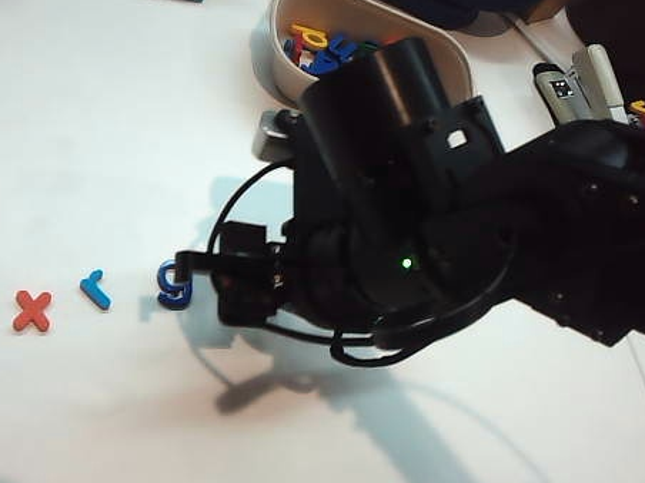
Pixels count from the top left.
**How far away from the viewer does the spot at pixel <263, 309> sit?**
35.7 cm.

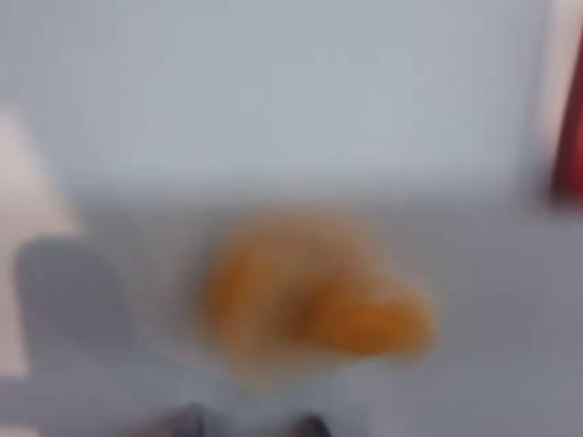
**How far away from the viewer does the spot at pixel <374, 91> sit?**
8.0 cm.

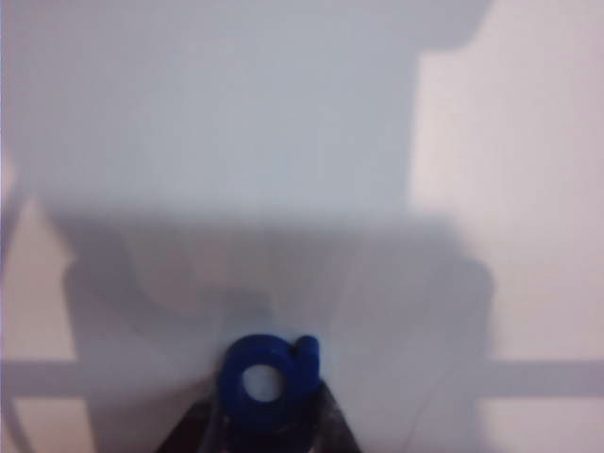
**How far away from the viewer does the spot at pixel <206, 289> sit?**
9.2 cm.

